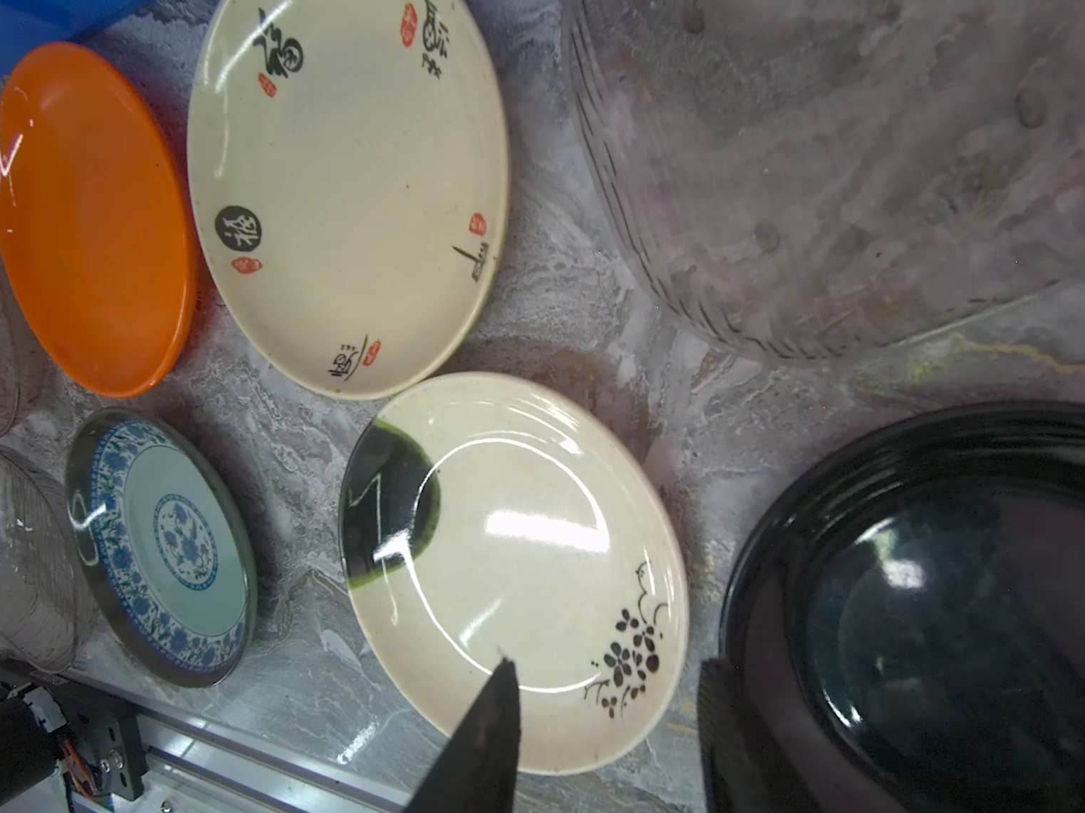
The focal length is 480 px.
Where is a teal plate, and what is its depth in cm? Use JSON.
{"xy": [165, 554], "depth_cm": 28.2}
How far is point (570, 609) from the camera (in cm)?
19.3
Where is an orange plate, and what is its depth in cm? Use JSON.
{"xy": [89, 196], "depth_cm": 24.2}
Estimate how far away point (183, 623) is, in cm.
28.5
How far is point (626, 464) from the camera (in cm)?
15.6
